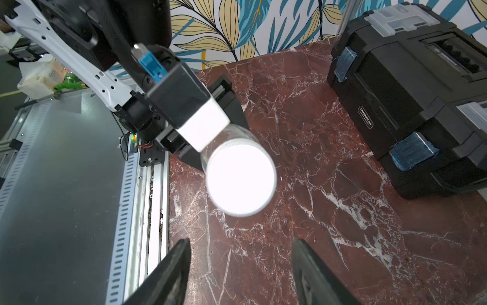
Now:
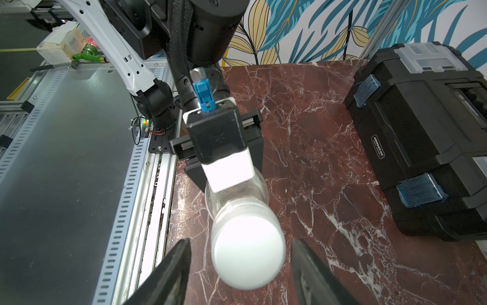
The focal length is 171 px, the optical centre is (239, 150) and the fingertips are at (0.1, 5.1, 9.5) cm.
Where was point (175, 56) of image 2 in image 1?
[120, 52]
